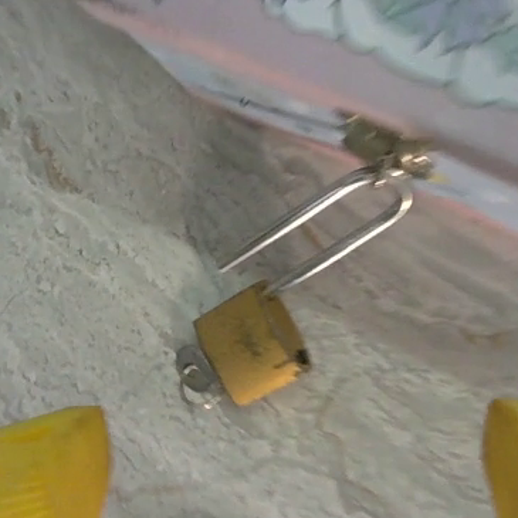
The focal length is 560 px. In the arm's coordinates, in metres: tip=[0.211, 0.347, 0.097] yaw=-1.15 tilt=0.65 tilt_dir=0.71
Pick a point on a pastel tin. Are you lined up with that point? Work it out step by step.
Pastel tin: pixel (474, 37)
Spot straight below the gripper: (352, 382)
Error right in the image ≈ 0.035 m
Error up in the image ≈ 0.069 m
Image right, in the arm's axes = (cos(yaw), sin(yaw)) = (cos(-1.15), sin(-1.15)) = (0.408, -0.913)
Image up, in the arm's axes = (-sin(yaw), cos(yaw)) = (0.913, 0.408)
Move = error right · image right + error up · image up = 0.035 · (0.408, -0.913) + 0.069 · (0.913, 0.408) = (0.077, -0.004) m
New position = tip + move = (0.211, 0.347) + (0.077, -0.004) = (0.288, 0.343) m
Distance to move = √(0.077² + (-0.004)²) = 0.077 m
Lined up (within 0.02 m)? 0.077 ≥ 0.02, so no
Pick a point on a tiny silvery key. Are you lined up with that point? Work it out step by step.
Tiny silvery key: pixel (195, 375)
Spot straight below the gripper: (352, 382)
Error right in the image ≈ -0.048 m
Error up in the image ≈ 0.003 m
Image right, in the arm's axes = (cos(yaw), sin(yaw)) = (cos(-1.15), sin(-1.15)) = (0.408, -0.913)
Image up, in the arm's axes = (-sin(yaw), cos(yaw)) = (0.913, 0.408)
Move = error right · image right + error up · image up = -0.048 · (0.408, -0.913) + 0.003 · (0.913, 0.408) = (-0.017, 0.045) m
New position = tip + move = (0.211, 0.347) + (-0.017, 0.045) = (0.194, 0.392) m
Distance to move = √((-0.017)² + 0.045²) = 0.048 m
Lined up (within 0.02 m)? 0.048 ≥ 0.02, so no
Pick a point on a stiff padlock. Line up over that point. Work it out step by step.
Stiff padlock: pixel (250, 361)
Spot straight below the gripper: (352, 382)
Error right in the image ≈ -0.026 m
Error up in the image ≈ 0.007 m
Image right, in the arm's axes = (cos(yaw), sin(yaw)) = (cos(-1.15), sin(-1.15)) = (0.408, -0.913)
Image up, in the arm's axes = (-sin(yaw), cos(yaw)) = (0.913, 0.408)
Move = error right · image right + error up · image up = -0.026 · (0.408, -0.913) + 0.007 · (0.913, 0.408) = (-0.004, 0.027) m
New position = tip + move = (0.211, 0.347) + (-0.004, 0.027) = (0.207, 0.374) m
Distance to move = √((-0.004)² + 0.027²) = 0.027 m
Lined up already (within 0.02 m)? 0.027 ≥ 0.02, so no
